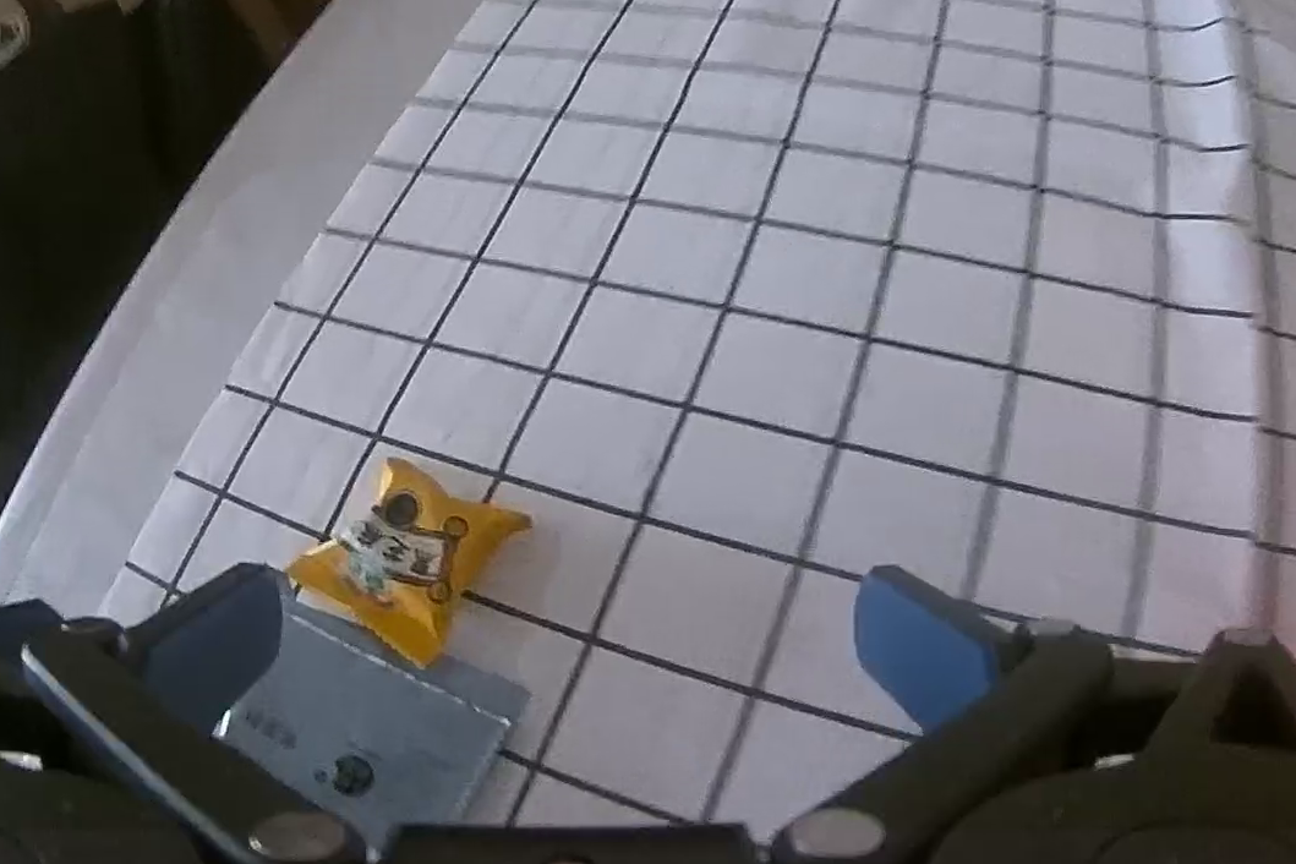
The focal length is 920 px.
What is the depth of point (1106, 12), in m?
0.33
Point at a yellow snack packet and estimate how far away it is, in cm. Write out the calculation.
Location: (397, 563)
Edges: (357, 619), (446, 493)
Apparent size = sqrt((446 - 357)^2 + (619 - 493)^2) = 154 px
True size: about 4.3 cm
Depth = focal length * true size / apparent size = 920 * 4.3 / 154 = 25.7 cm
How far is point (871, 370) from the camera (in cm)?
26.4
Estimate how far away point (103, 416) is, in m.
0.34
